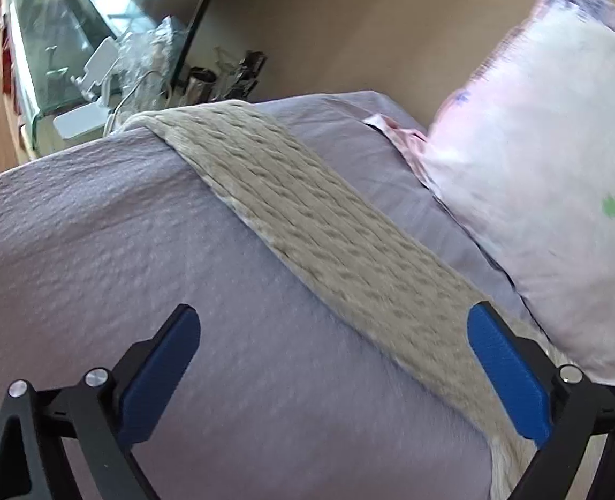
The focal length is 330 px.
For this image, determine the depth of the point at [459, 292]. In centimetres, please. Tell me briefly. Looking through the camera, the point at [459, 292] is about 24.5 cm away.
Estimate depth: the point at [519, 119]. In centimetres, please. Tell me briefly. The estimated depth of the point at [519, 119] from the camera is 24.1 cm.
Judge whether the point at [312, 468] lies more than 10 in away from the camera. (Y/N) N
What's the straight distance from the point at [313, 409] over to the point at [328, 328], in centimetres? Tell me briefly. The estimated distance from the point at [328, 328] to the point at [313, 409] is 4.6 cm.
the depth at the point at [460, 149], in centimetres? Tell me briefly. The range from the camera to the point at [460, 149] is 28.1 cm.
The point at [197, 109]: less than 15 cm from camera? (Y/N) N
